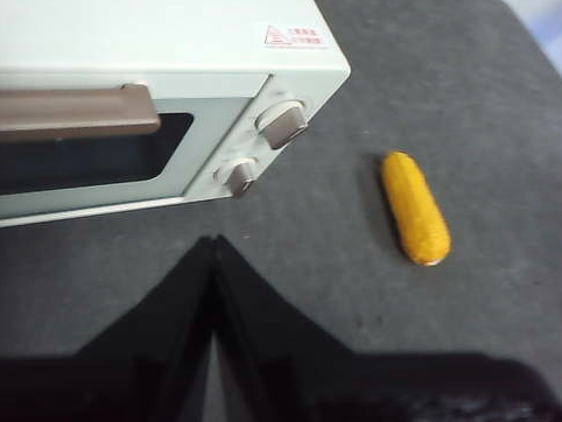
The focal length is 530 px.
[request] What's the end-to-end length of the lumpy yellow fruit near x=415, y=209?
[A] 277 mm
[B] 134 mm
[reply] B
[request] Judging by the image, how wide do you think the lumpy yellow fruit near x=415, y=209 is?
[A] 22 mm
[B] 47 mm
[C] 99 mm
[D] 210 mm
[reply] B
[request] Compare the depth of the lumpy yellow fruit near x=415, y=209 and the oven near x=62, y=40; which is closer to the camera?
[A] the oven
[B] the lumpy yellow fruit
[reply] A
